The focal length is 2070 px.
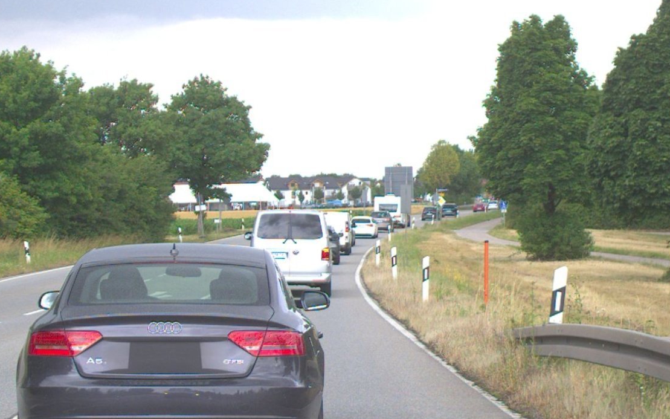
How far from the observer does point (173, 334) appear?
11143 mm

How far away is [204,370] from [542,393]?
708cm

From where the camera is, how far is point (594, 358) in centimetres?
1783

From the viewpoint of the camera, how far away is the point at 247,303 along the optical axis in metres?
11.7

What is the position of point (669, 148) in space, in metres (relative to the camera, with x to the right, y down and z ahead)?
(10.79, -1.95, 67.16)

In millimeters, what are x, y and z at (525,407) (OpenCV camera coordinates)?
(1606, 1654, 17448)

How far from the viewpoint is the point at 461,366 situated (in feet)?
74.9

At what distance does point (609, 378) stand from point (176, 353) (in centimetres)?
667

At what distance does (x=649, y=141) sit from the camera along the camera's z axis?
223 feet

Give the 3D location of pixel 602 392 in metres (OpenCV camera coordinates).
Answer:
(1.97, 1.34, 15.30)

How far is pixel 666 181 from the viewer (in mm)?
67488

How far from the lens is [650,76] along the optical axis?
225 ft

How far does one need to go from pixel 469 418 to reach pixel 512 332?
8067mm

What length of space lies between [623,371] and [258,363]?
657 cm

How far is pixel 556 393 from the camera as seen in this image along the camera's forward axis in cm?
1750

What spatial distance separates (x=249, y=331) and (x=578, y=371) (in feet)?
24.4

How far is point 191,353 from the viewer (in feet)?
36.7

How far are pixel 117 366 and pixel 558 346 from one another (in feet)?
33.3
